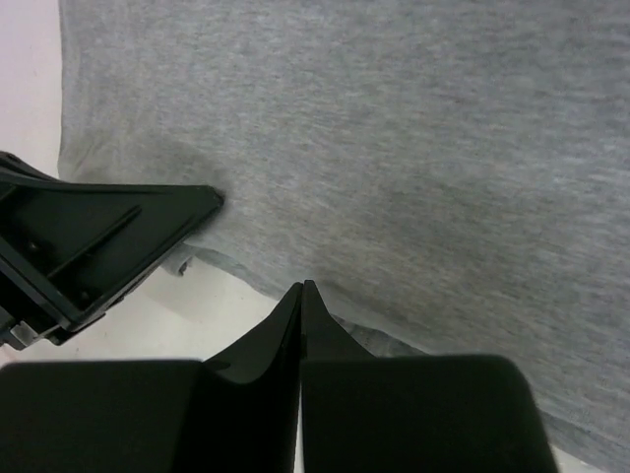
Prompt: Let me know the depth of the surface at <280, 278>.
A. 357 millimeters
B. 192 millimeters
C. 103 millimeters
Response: B

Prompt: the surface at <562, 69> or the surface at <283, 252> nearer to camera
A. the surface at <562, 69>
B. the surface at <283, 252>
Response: A

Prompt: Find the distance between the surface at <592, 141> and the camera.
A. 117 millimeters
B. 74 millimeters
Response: A

